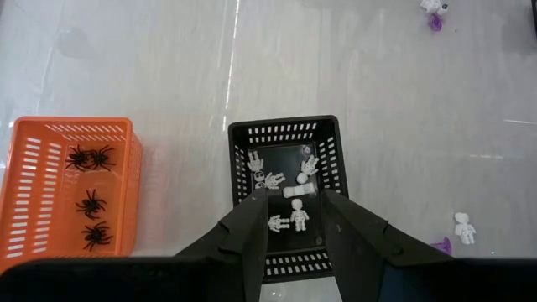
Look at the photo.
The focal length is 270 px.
After a pan to centre the orange tray seen at x=45, y=187 that goes twice as far as needed, on which side of centre does the orange tray seen at x=45, y=187 end up, left or right? right
Pulling the orange tray seen at x=45, y=187 to centre it in the picture: is the leading edge its left or right side? right
